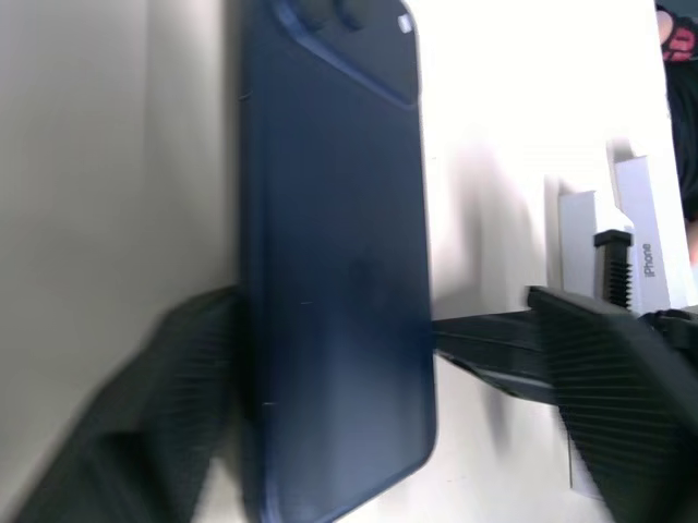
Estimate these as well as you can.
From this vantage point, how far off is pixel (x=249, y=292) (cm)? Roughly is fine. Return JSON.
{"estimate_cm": 9}
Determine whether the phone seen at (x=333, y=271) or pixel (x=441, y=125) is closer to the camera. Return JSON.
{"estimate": "phone seen at (x=333, y=271)"}
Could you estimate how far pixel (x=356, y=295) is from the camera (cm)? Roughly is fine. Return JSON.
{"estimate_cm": 11}
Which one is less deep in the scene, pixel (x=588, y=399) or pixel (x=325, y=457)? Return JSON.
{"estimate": "pixel (x=588, y=399)"}
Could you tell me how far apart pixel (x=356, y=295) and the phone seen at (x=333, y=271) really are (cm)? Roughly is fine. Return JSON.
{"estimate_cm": 1}
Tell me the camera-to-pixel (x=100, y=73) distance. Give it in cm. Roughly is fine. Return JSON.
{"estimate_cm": 8}
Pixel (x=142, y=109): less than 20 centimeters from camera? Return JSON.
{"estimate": true}
